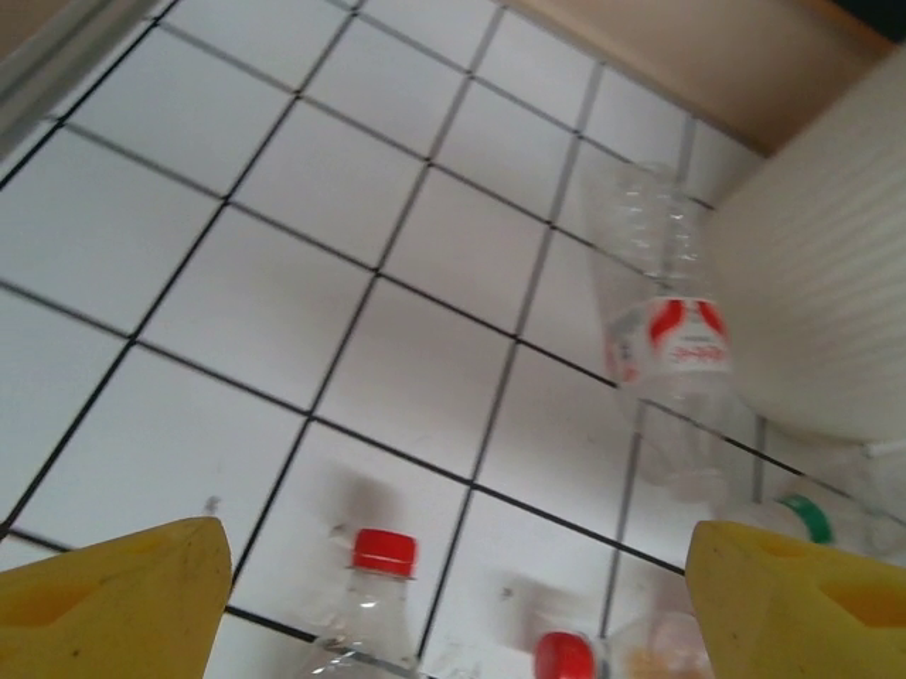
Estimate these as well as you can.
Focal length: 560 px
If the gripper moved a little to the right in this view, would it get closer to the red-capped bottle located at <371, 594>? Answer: no
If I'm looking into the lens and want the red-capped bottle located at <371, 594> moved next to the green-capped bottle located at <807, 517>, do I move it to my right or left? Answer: left
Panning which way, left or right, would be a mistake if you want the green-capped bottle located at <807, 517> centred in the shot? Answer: left
